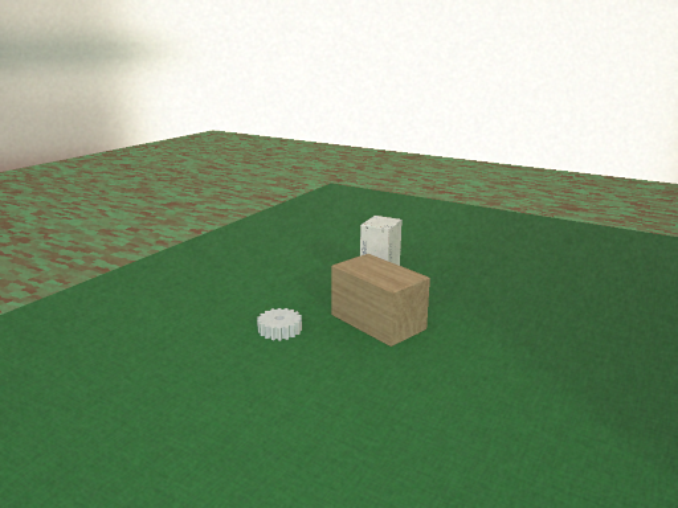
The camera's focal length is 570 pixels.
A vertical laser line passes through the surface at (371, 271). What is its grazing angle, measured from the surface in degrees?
Approximately 90 degrees
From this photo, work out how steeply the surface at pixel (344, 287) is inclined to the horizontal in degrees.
Approximately 90 degrees
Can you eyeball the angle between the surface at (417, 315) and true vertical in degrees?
Approximately 0 degrees
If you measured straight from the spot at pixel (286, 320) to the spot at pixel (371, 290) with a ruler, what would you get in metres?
Approximately 0.086 m
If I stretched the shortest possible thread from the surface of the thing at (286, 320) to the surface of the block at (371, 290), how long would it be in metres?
Approximately 0.036 m
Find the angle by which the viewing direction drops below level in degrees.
Approximately 21 degrees
